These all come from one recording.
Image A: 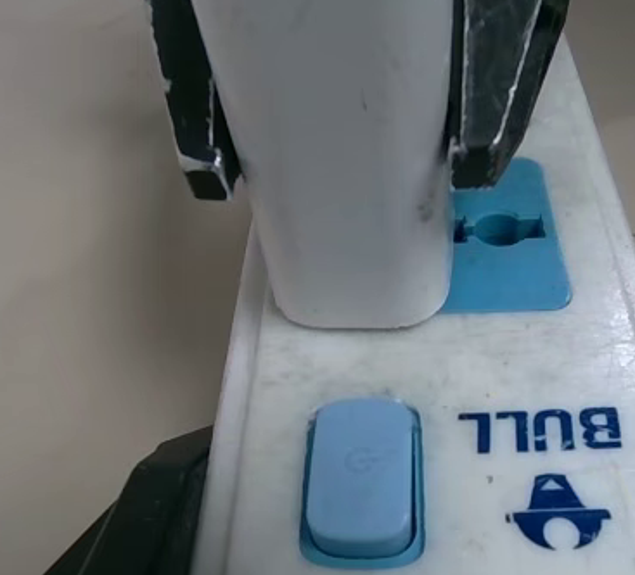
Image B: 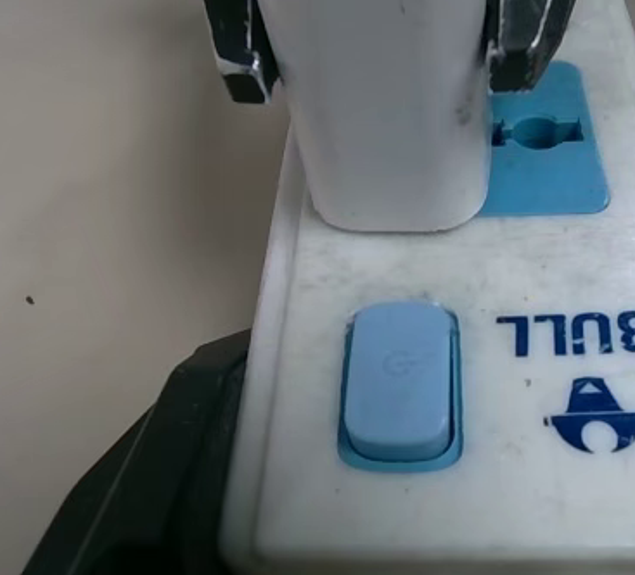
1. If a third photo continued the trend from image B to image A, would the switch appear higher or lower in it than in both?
Lower.
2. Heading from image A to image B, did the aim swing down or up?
Down.
